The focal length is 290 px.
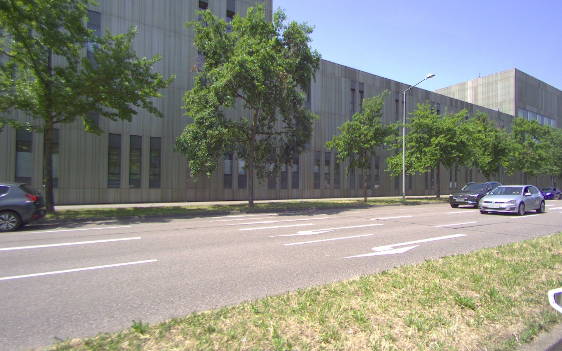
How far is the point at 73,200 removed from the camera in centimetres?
1878

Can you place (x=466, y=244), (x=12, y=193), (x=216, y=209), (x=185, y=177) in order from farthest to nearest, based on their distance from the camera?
1. (x=185, y=177)
2. (x=216, y=209)
3. (x=12, y=193)
4. (x=466, y=244)

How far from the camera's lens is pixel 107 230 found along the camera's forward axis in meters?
8.77

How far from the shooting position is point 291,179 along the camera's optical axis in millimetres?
27700

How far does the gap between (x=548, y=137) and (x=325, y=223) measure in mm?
50415

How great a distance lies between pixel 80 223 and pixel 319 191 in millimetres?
21730

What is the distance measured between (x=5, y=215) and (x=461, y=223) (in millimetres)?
15124

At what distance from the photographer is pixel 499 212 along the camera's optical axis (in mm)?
14296

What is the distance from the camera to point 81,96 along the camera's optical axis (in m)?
14.1

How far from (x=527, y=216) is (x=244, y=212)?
40.6 ft

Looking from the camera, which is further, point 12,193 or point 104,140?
point 104,140

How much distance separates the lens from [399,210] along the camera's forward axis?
50.6 ft

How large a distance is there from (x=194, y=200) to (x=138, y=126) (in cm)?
645

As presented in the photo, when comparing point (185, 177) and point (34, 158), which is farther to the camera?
point (185, 177)

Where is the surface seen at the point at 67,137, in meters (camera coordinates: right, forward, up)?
(-13.94, 18.62, 2.47)

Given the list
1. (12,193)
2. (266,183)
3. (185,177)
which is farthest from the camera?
(266,183)

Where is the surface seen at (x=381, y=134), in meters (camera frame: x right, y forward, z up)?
(7.77, 22.78, 3.24)

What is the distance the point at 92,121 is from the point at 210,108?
22.9 ft

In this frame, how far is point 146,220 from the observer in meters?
11.4

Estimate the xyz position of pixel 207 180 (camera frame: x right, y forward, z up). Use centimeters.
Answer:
(-617, 2335, -23)

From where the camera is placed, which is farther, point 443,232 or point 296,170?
point 296,170

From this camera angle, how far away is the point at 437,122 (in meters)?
26.2

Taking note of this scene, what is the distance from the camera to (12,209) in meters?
9.44
